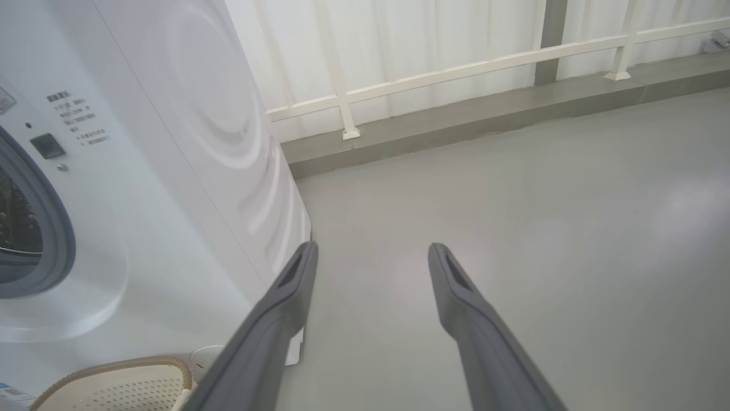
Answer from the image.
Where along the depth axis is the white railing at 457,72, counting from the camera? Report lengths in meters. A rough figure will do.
about 1.08 m
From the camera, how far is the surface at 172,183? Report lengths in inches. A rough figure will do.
about 11 in
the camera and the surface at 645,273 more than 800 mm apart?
no
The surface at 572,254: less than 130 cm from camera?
yes
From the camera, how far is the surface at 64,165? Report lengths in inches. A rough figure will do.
about 11 in
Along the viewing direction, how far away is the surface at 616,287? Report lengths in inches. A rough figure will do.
about 21 in
